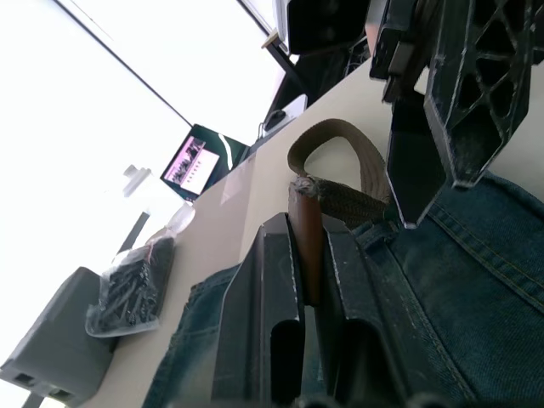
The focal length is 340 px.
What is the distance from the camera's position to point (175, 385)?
0.329m

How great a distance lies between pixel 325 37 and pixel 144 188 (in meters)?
0.542

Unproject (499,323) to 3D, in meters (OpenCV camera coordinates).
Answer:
(0.106, 0.056, 0.153)

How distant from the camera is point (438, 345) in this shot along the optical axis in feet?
0.544

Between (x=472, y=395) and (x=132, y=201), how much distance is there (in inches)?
24.17

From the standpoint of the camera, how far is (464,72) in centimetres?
8.5

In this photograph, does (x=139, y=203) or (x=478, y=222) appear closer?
(x=478, y=222)

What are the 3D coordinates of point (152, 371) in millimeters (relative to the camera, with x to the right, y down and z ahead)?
(-143, 203, 399)

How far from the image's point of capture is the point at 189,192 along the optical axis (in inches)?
42.37

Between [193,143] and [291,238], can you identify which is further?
[193,143]

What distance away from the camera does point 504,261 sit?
176 mm

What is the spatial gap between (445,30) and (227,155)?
1164 mm

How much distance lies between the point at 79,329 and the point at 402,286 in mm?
483

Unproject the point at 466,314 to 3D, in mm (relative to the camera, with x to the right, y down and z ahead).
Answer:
(99, 56, 167)

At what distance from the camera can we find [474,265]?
18.6 centimetres

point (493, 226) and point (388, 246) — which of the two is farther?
point (388, 246)

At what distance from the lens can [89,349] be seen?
1.599ft

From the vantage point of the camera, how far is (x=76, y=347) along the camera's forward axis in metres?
0.478

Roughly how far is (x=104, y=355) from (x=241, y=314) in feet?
1.771

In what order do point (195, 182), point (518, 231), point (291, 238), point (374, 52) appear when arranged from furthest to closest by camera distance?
point (195, 182) > point (518, 231) > point (374, 52) > point (291, 238)

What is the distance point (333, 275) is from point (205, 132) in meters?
1.261

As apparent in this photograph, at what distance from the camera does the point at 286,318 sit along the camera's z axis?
6.0 cm

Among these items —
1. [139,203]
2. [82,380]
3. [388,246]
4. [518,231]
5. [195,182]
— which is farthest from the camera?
[195,182]
